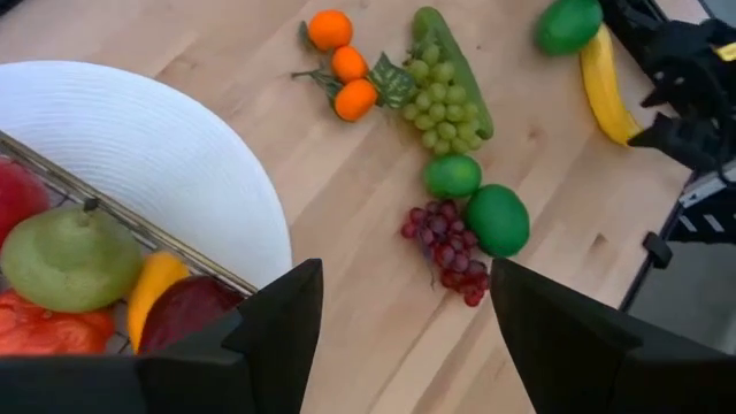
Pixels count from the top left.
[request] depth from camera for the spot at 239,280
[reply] Its depth is about 9.8 inches.
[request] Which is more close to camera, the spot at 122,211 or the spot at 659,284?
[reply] I'd say the spot at 122,211.
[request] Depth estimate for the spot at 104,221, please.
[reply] Looks like 9.3 inches.
